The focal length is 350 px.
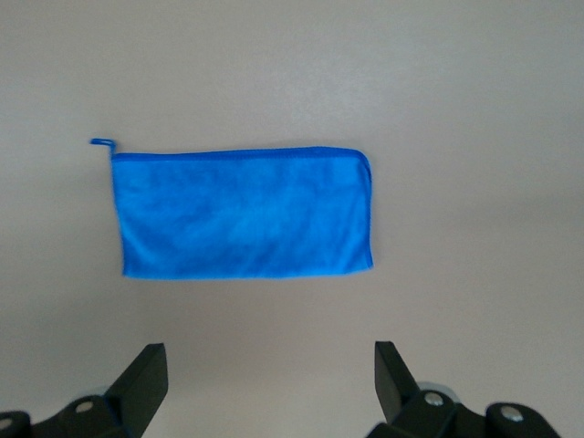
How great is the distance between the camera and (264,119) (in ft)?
1.26

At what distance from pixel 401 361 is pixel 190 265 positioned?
33.6cm

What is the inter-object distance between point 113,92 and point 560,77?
0.48 metres

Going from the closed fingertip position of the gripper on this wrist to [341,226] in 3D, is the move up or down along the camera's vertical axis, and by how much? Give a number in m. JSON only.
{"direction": "up", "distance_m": 0.052}

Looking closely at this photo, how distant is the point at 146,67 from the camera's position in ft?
1.20

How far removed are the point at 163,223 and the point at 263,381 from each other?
24.5cm

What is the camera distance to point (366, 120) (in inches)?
15.10

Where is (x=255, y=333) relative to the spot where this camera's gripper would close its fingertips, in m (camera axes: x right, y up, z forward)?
(-0.039, -0.085, 0.286)

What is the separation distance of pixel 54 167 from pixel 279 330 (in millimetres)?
323

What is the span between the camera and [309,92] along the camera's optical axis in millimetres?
376

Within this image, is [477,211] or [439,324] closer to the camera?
[477,211]

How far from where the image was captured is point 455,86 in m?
0.38

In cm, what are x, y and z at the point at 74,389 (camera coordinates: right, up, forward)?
(-28.6, -22.0, 45.5)

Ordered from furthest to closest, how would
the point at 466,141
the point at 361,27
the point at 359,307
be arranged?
the point at 359,307, the point at 466,141, the point at 361,27

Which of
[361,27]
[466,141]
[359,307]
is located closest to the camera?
[361,27]

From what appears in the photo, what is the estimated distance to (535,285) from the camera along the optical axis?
439 millimetres

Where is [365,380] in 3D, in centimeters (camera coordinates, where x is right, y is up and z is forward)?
(9.4, -21.3, 46.6)

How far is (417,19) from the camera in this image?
1.176 feet

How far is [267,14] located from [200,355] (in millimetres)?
408

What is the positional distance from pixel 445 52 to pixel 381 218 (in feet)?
0.62

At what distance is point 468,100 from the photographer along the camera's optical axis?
37.9 cm

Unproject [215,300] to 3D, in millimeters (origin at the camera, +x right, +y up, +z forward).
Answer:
(-98, -100, 439)

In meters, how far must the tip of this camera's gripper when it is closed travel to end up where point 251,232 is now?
0.26

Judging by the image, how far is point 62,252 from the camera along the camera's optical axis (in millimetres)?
414

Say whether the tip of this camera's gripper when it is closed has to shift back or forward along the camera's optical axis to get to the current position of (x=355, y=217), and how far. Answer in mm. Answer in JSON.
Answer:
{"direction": "forward", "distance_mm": 243}

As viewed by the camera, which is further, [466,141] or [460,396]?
[460,396]
